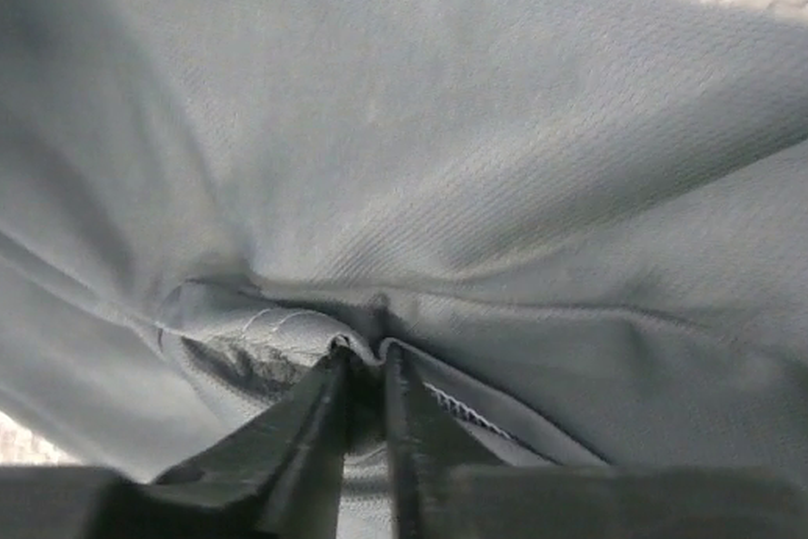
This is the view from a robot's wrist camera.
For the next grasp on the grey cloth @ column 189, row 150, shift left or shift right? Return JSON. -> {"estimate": "left"}
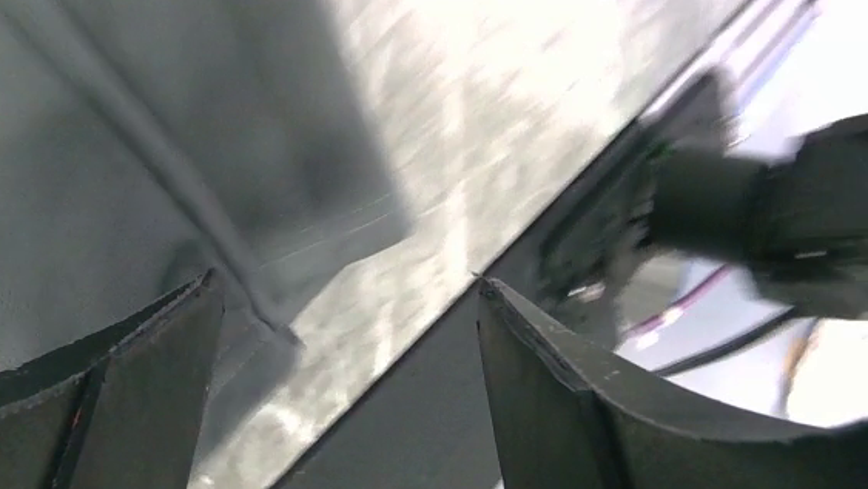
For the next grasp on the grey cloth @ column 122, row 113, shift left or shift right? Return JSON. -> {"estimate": "left"}
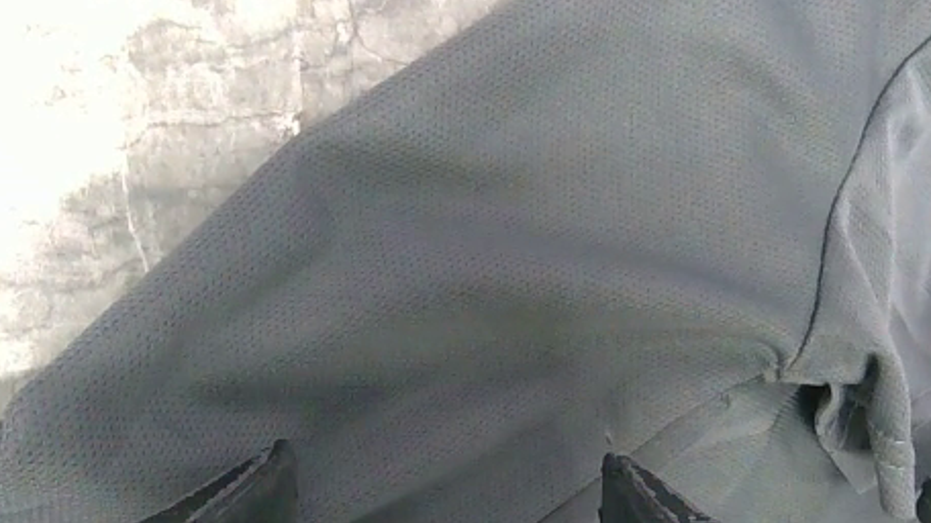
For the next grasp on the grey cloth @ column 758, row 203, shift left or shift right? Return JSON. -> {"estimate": "right"}
